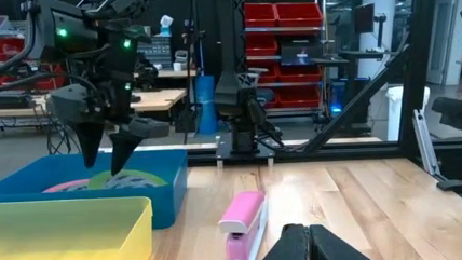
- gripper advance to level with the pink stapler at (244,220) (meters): 0.212
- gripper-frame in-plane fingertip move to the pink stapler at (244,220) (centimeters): left 4.3, down 9.7
